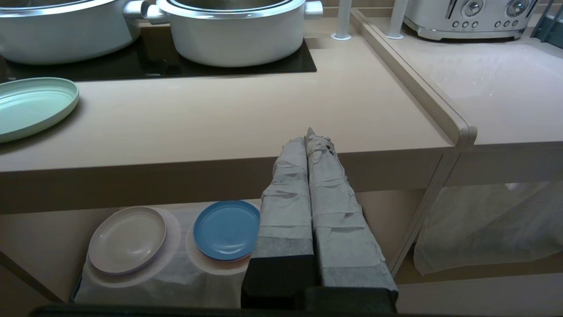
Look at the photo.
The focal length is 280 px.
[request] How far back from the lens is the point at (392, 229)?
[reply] In camera coordinates, the point at (392, 229) has a depth of 63.7 cm.
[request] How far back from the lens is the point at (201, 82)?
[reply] In camera coordinates, the point at (201, 82) has a depth of 56.6 cm.
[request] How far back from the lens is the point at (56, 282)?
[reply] In camera coordinates, the point at (56, 282) has a depth of 66.9 cm.
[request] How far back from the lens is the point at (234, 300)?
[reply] In camera coordinates, the point at (234, 300) has a depth of 70.2 cm.
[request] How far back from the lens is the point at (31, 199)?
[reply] In camera coordinates, the point at (31, 199) has a depth of 40.8 cm.
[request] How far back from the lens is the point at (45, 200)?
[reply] In camera coordinates, the point at (45, 200) has a depth of 41.4 cm.
